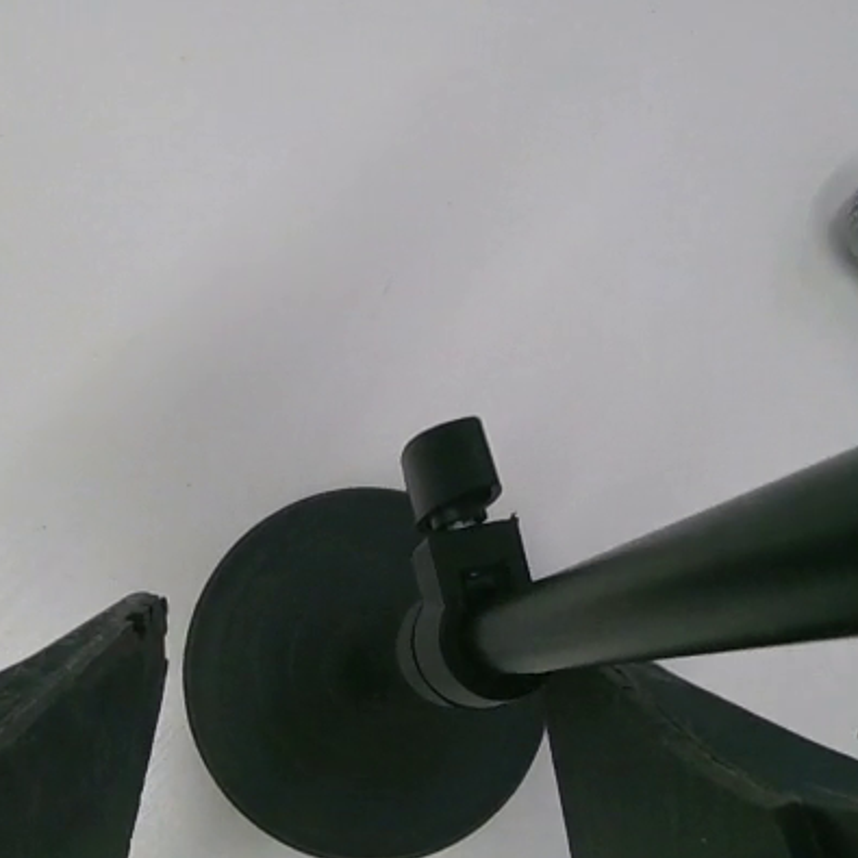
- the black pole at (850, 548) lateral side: Right
